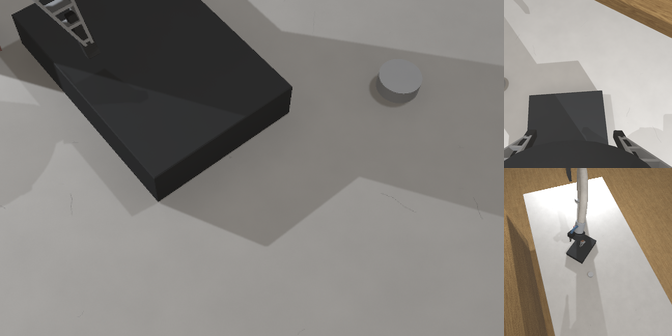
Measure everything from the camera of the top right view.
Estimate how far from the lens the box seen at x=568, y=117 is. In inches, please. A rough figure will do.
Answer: approx. 7 in
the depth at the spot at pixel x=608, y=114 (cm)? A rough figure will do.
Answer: approx. 22 cm
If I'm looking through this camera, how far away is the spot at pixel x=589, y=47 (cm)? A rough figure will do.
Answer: approx. 26 cm
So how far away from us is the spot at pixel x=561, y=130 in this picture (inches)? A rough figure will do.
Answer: approx. 7 in
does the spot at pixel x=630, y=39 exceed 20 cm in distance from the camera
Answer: yes
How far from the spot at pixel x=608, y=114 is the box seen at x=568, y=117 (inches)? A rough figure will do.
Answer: approx. 3 in
